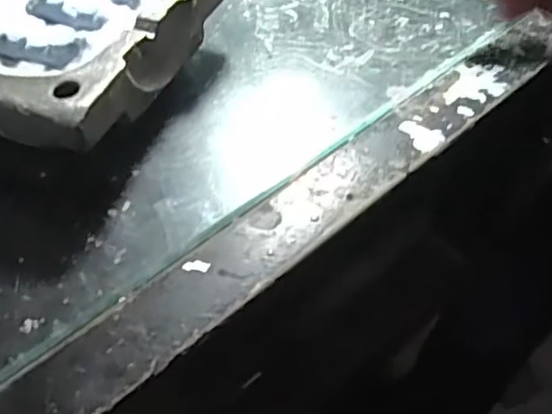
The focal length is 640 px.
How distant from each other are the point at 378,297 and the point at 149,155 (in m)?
0.46

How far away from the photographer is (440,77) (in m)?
0.31

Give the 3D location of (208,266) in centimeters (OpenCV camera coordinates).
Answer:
(-2.5, 2.2, 24.4)

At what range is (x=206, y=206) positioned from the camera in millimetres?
262

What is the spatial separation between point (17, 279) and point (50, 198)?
4.2 centimetres

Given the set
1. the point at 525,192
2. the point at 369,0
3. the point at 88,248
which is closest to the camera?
the point at 88,248

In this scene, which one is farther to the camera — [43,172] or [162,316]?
[43,172]

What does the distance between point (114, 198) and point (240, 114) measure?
0.07 metres

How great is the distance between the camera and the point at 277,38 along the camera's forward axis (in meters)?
0.34

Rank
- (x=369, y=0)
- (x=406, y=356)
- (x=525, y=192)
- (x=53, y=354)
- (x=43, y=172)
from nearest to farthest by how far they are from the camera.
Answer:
(x=53, y=354)
(x=43, y=172)
(x=369, y=0)
(x=525, y=192)
(x=406, y=356)

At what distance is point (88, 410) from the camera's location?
211 millimetres

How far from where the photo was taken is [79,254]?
0.25 meters

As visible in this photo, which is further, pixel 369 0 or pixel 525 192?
pixel 525 192

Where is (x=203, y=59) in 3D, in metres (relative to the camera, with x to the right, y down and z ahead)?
(-0.038, -0.078, 0.329)

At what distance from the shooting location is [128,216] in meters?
0.26

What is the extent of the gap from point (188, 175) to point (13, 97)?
0.247 ft

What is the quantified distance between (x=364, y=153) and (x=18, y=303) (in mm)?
148

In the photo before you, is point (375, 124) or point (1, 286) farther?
point (375, 124)

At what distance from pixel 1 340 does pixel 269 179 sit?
4.53 inches

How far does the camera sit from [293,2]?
35.5 cm

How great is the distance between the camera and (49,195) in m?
0.28

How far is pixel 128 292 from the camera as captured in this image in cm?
24.0

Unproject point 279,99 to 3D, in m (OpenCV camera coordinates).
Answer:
(0.001, -0.052, 0.302)
